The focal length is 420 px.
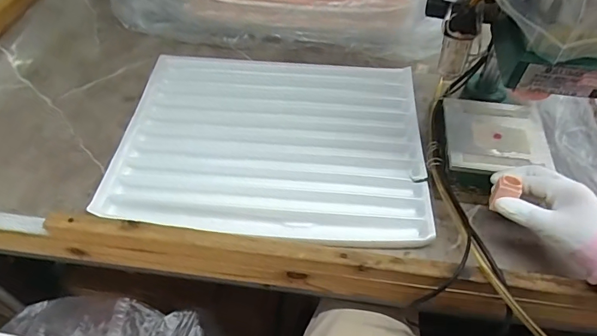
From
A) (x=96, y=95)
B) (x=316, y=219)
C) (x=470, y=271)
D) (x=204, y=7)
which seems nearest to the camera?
(x=470, y=271)

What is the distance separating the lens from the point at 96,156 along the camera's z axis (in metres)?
0.551

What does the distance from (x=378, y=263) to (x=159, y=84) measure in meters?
0.413

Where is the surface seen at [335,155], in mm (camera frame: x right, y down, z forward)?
(49, -16, 547)

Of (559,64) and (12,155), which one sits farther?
(12,155)

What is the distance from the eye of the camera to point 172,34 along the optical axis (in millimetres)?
724

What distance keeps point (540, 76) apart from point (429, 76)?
0.932ft

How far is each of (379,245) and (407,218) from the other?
47mm

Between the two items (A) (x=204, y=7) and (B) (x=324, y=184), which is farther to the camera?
(A) (x=204, y=7)

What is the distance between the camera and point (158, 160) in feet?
1.779

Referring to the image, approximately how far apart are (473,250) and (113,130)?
0.491 m

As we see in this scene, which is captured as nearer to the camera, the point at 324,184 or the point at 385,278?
the point at 385,278

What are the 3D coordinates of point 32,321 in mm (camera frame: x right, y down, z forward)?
(-385, 222, 604)

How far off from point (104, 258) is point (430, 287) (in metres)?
0.376

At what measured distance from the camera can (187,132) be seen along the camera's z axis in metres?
0.578

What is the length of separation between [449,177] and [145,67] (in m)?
0.478

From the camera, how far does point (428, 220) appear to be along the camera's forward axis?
48.0cm

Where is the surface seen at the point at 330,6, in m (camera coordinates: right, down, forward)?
(0.051, -0.253, 0.656)

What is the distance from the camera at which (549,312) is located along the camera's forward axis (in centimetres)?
45.7

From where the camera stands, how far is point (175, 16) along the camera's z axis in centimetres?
70.7

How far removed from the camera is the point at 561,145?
1.764ft

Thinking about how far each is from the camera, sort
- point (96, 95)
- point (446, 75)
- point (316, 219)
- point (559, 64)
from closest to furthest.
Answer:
point (559, 64)
point (316, 219)
point (446, 75)
point (96, 95)

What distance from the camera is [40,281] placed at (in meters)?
0.818
